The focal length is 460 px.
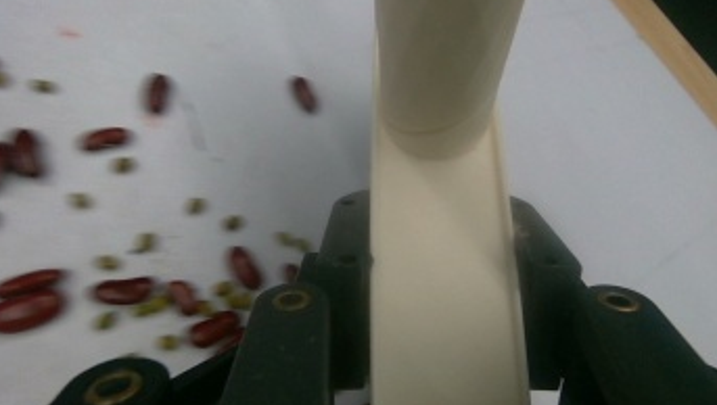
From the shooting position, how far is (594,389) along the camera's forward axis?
61mm

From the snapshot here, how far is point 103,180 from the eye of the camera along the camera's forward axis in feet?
0.477

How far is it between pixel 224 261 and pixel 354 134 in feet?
0.235

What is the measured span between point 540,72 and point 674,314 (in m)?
0.137

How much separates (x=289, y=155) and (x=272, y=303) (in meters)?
0.103

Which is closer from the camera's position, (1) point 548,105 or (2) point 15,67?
(2) point 15,67

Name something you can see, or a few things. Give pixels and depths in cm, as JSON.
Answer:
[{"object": "brush", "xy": [442, 228], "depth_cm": 8.7}]

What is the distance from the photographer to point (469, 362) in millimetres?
73

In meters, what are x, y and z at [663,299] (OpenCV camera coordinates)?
(0.135, 0.043, 0.190)

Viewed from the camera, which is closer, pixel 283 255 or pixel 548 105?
pixel 283 255

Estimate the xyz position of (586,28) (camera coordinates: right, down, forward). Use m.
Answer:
(0.142, -0.109, 0.274)

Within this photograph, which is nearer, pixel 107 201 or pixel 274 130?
pixel 107 201

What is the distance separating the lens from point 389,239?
0.284ft

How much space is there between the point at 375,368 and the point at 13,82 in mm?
151

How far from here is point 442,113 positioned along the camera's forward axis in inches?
3.57

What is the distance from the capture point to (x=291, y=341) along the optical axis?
0.063m

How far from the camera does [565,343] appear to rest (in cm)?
7.2

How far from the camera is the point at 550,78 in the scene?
239 mm
